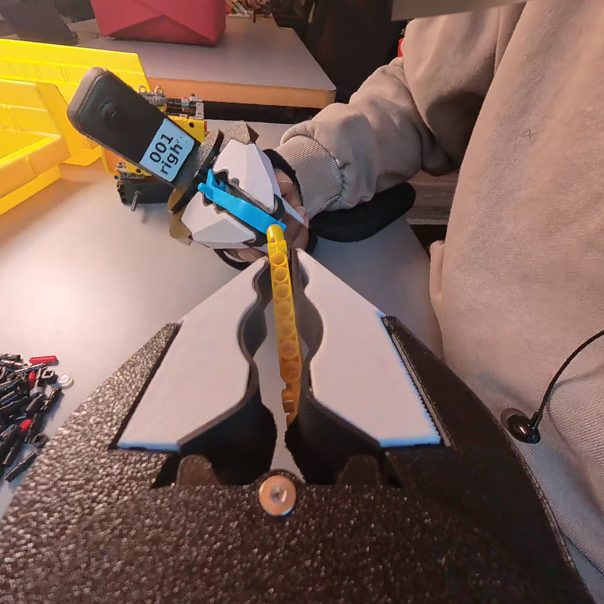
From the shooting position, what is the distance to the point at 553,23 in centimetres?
18.0

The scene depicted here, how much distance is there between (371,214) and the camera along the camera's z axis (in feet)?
1.199

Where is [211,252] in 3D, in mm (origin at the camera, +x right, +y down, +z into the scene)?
(-93, -51, 320)

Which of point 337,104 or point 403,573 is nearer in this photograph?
point 403,573

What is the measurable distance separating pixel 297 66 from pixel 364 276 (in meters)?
0.681

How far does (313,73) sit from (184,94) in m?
0.295

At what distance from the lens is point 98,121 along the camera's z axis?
0.207 metres

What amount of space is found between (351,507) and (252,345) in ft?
0.190

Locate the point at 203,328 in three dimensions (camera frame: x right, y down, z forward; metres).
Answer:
(-0.029, 0.007, 0.092)

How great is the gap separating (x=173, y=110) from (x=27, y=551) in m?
0.405

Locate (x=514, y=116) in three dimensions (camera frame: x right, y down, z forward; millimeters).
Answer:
(129, -114, 198)

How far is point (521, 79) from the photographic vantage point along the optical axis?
0.195 m

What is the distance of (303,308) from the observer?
4.37 inches

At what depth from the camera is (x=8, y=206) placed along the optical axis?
33.3 cm

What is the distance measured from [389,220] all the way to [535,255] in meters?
0.221

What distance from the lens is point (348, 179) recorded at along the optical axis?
0.325m

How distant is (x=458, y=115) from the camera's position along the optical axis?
1.002 ft

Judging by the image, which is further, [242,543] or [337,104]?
[337,104]

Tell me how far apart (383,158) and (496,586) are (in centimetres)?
35.2

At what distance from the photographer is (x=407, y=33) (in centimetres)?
31.5
